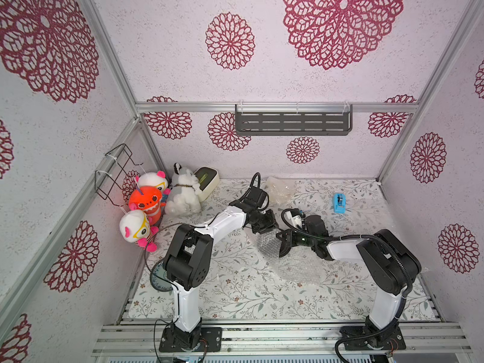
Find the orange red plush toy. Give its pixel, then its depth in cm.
(146, 199), 90.7 cm
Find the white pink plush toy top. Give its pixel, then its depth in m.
(158, 179), 0.960 m
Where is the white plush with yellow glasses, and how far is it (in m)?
(135, 226), 0.820 m
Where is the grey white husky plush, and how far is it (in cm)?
(184, 199), 100.3 cm
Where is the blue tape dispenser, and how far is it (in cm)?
(340, 200), 110.2 cm
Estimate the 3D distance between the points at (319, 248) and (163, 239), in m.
0.687
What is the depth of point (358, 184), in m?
1.228
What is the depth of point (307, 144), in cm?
112.7
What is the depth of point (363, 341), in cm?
74.7
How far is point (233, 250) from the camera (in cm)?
97.5
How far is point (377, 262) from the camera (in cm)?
51.2
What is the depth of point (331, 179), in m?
1.252
